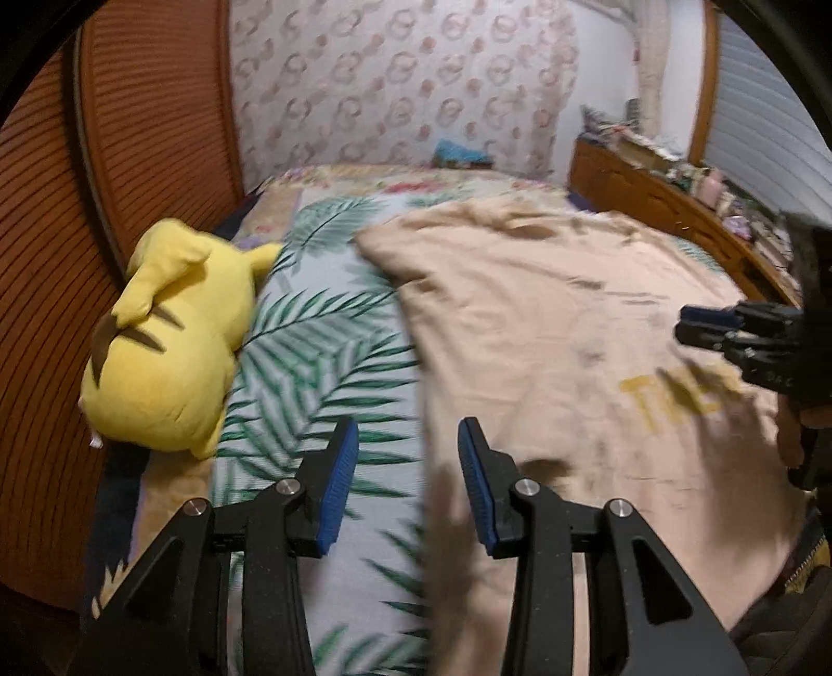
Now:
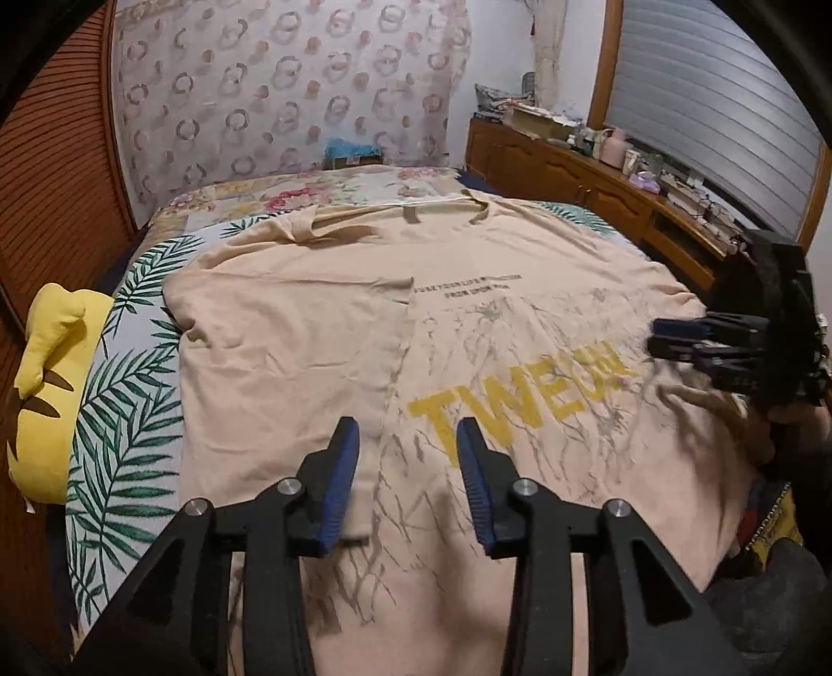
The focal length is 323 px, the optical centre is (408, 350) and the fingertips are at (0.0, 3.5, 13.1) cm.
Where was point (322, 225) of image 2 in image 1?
[512, 218]
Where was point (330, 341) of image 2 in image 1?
[554, 320]
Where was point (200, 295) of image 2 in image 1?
[418, 251]
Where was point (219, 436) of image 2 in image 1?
[473, 384]
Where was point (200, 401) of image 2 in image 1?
[447, 348]
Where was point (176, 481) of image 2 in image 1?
[412, 427]
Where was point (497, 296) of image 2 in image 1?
[658, 310]
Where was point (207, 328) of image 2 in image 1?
[442, 282]
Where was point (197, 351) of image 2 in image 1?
[433, 301]
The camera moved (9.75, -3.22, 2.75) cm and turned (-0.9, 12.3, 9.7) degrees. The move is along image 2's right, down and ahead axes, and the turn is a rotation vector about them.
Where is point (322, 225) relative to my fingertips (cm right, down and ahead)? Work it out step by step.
Same point in image 1: (512, 218)
Lens distortion: too large to triangulate
Depth ≈ 29.0 cm
Right of the camera ≈ -8.4 cm
Down from the camera ≈ -12.2 cm
From the fingertips = (right, down, depth) − fingertips = (-8.4, -12.2, 29.0) − (0.0, 3.5, 13.1) = (-8.4, -15.7, 15.9) cm
Between the fingers? no
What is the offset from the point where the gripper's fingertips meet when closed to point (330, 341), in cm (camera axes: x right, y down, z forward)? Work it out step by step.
Same point in image 1: (554, 320)
Lens distortion: too large to triangulate
Depth ≈ 19.8 cm
Right of the camera = (x − centre x) × depth ÷ focal length = (330 − 408) × 19.8 ÷ 323 = -4.8 cm
Down from the camera = (y − centre y) × depth ÷ focal length = (341 − 350) × 19.8 ÷ 323 = -0.6 cm
From the fingertips = (right, down, depth) − fingertips = (-4.8, -0.6, 19.8) − (0.0, 3.5, 13.1) = (-4.8, -4.1, 6.7) cm
Between the fingers? no
